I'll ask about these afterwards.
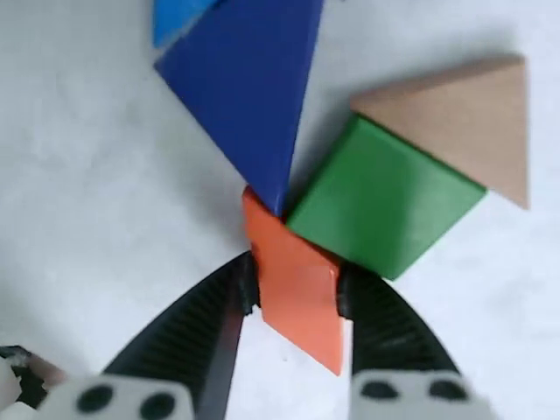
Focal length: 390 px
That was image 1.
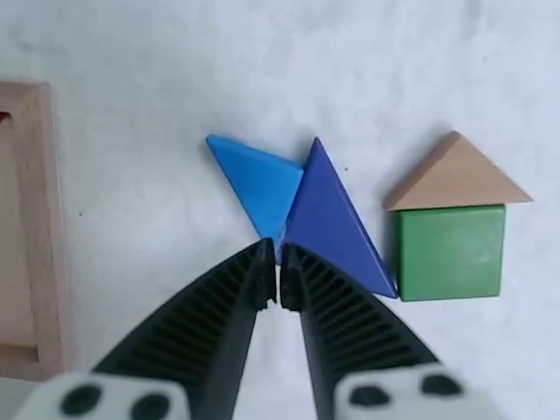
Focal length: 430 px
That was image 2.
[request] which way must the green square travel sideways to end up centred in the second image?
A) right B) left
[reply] B
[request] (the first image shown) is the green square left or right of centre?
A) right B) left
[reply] A
